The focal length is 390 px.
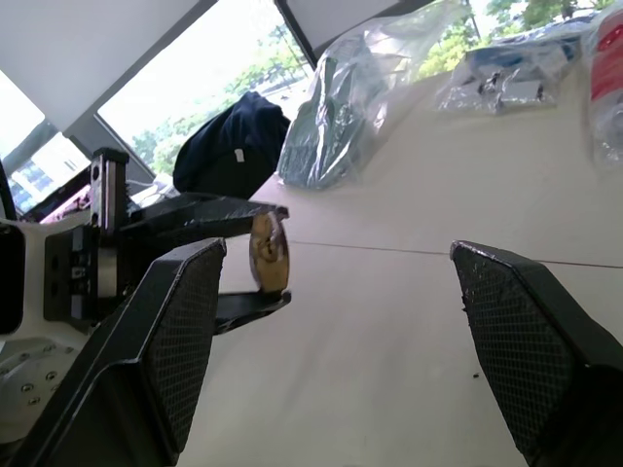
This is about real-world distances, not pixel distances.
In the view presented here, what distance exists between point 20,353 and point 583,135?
0.416 metres

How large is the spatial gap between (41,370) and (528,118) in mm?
442

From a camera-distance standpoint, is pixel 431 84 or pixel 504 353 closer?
pixel 504 353

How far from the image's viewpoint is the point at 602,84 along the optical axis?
0.315 m

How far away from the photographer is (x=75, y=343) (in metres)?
0.148

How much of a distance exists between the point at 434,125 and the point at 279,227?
39.6 cm

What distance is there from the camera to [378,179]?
46.5 centimetres

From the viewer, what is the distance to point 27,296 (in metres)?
0.137

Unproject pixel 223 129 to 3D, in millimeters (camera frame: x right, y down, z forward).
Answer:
(-211, -266, 984)

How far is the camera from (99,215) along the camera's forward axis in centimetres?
15.3

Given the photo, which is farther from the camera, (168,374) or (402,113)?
(402,113)

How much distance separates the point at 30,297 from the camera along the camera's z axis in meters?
0.138

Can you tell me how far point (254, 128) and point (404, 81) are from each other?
1.506 feet

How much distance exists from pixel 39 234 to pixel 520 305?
159 mm

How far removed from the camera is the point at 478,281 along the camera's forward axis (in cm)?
8.8

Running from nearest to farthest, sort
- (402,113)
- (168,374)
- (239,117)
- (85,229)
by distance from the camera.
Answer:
(168,374)
(85,229)
(402,113)
(239,117)

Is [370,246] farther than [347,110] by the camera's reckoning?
No

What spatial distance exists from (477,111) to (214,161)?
0.698 metres

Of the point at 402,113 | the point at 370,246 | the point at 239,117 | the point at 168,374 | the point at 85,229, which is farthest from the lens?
the point at 239,117

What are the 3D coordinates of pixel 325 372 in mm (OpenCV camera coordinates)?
(14, 98, 273)

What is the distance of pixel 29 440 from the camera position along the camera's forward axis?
5.1 centimetres

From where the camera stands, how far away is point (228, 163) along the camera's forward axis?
38.33 inches

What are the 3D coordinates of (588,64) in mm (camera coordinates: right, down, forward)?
(279, -167, 376)
